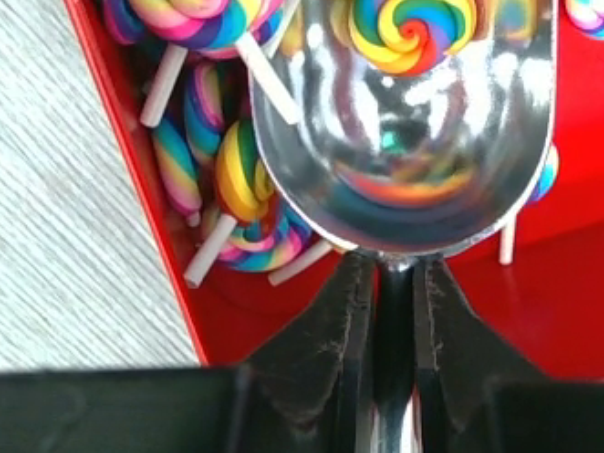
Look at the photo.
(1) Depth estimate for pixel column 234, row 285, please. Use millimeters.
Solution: 174 millimeters or so.
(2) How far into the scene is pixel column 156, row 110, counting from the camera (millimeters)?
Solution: 155 millimeters from the camera.
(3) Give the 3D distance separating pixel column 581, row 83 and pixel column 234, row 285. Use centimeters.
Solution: approx 10.5 centimeters
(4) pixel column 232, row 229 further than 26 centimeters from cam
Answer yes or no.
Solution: no
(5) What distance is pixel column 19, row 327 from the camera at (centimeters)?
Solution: The camera is 19.3 centimeters from pixel column 19, row 327.
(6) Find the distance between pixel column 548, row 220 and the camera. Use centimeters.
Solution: That's 19.8 centimeters.
